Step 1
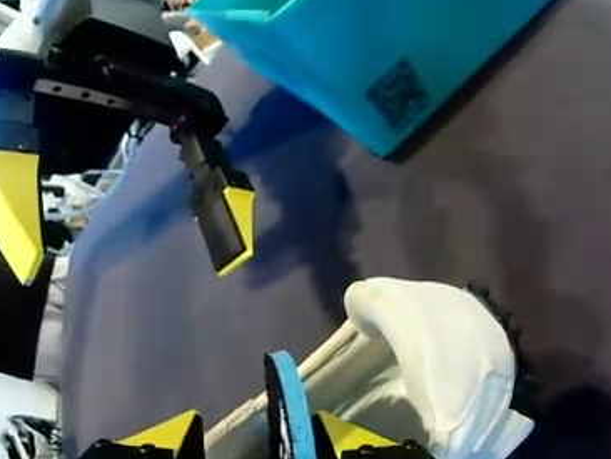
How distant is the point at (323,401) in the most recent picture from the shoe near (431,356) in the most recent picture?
3.0 inches
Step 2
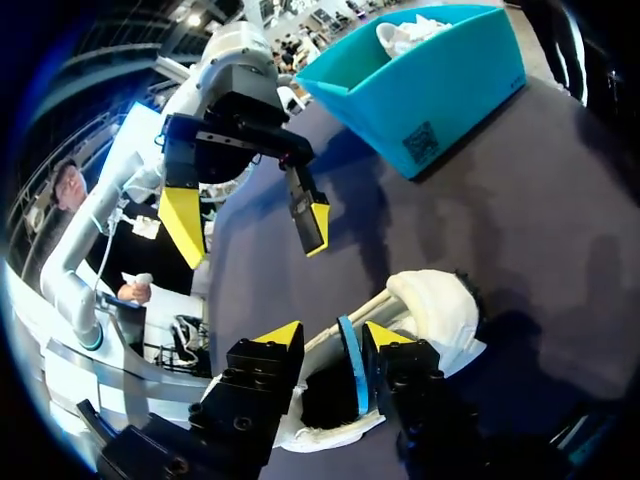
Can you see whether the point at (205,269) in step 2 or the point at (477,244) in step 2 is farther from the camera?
the point at (205,269) in step 2
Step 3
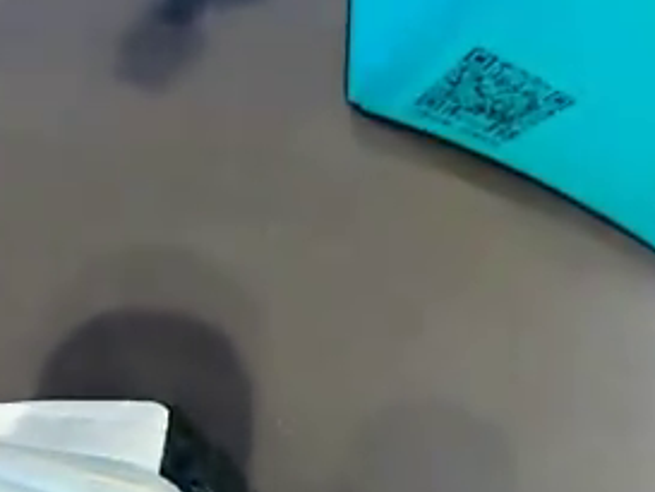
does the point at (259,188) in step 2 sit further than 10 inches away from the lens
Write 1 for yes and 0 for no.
1
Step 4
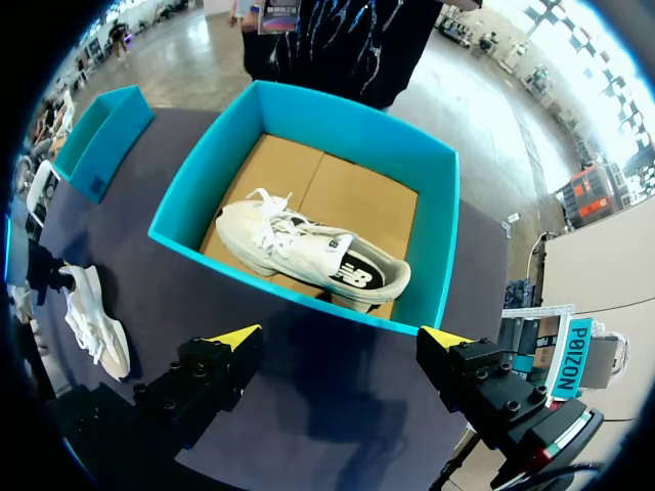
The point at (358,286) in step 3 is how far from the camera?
6.9 inches
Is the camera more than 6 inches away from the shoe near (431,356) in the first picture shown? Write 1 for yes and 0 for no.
0
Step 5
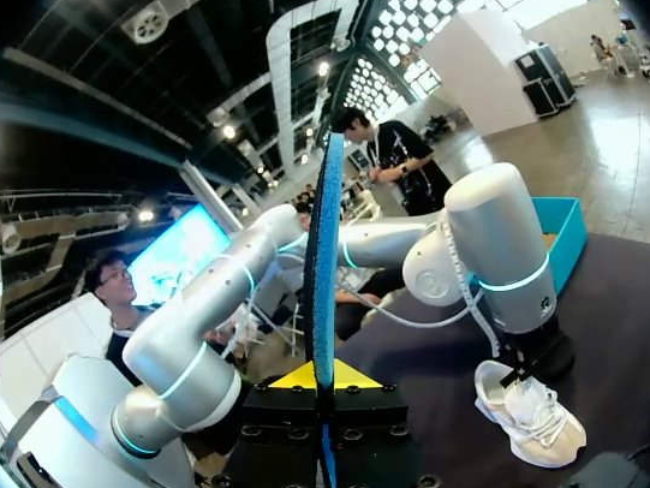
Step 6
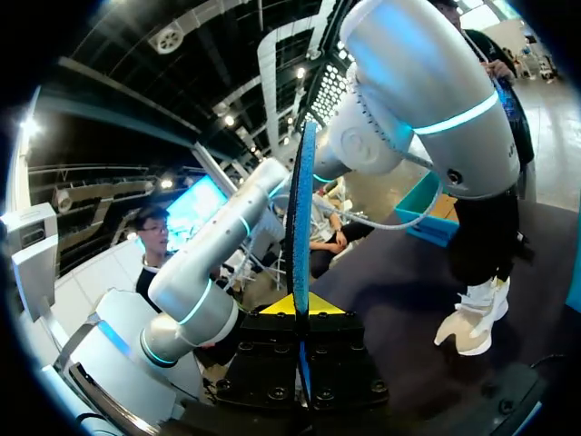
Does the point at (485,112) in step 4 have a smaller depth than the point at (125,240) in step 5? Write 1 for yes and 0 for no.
1
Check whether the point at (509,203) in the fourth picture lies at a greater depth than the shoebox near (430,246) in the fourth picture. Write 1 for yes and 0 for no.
1
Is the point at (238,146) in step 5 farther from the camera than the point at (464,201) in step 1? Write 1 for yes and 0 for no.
1
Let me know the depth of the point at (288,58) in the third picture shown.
7.5 inches
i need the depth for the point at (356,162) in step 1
11.4 inches
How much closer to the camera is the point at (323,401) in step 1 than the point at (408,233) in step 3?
1.9 inches
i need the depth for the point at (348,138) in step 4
13.8 inches
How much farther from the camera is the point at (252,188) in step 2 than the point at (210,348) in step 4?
22.0 inches
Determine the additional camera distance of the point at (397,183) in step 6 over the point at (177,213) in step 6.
60.0 inches
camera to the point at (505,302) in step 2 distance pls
5.4 inches
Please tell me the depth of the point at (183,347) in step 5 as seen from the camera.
11.7 inches
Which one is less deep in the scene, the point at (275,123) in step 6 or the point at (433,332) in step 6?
the point at (433,332) in step 6
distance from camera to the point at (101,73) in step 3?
6.5 inches
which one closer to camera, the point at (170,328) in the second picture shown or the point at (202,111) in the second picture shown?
the point at (202,111) in the second picture shown
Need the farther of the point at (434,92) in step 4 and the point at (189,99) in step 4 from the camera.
the point at (434,92) in step 4
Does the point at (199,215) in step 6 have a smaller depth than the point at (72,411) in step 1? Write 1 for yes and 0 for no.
0
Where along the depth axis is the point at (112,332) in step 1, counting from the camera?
17.1 inches
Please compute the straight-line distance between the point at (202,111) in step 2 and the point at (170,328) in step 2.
100.1 inches
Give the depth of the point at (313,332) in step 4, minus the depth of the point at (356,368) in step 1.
7.7 inches
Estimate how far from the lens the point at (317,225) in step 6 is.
73.2 inches
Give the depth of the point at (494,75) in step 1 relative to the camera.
9.4 inches
